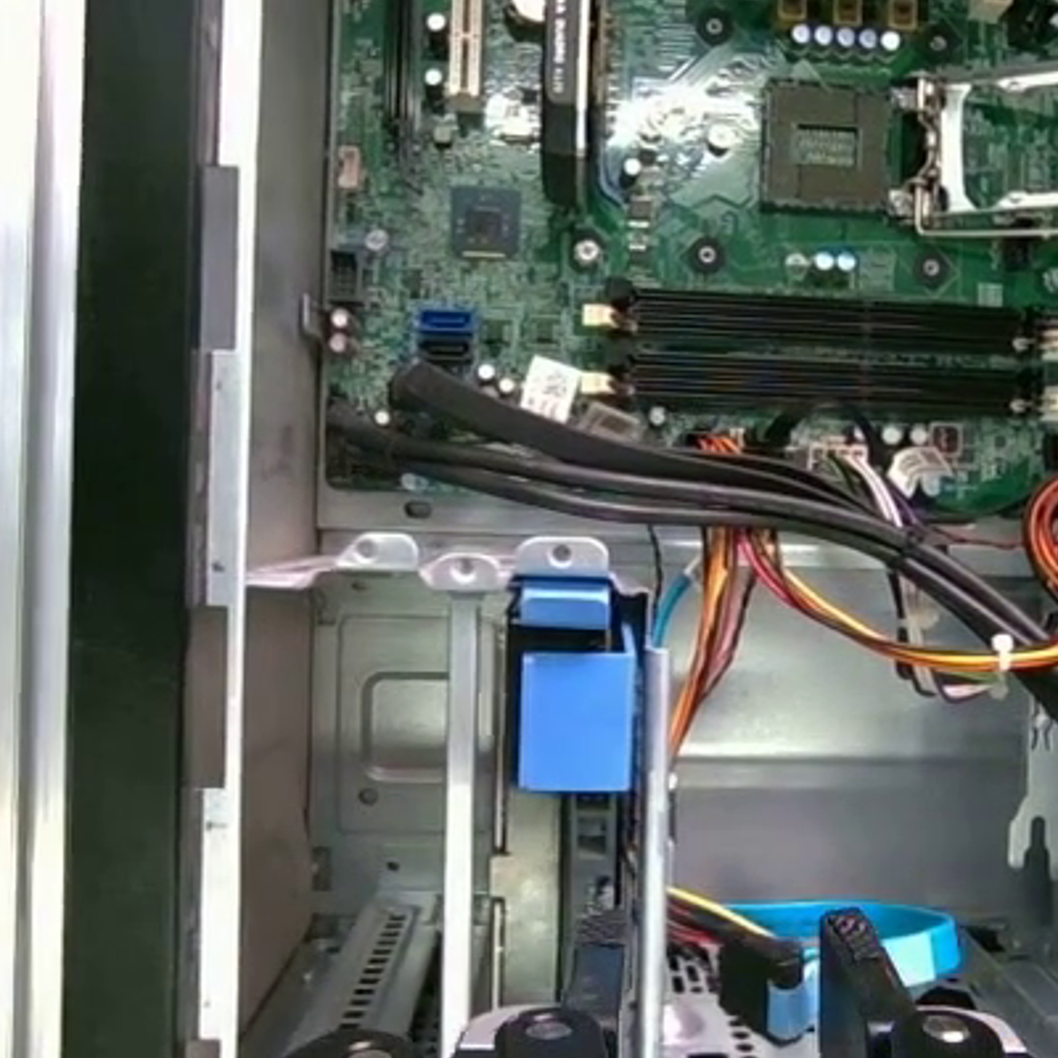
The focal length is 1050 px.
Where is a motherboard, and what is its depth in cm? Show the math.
Pixel: (633, 138)
Opposite edges: (332, 173), (1001, 200)
Span in pixels = sqrt((1001 - 332)^2 + (200 - 173)^2) = 670 px
Physical span ≈ 21.6 cm
Distance = focal length * physical span / span in pixels = 1050 * 21.6 / 670 = 33.9 cm
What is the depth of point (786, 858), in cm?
35.9
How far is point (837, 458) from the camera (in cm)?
31.8
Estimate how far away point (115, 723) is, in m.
0.173
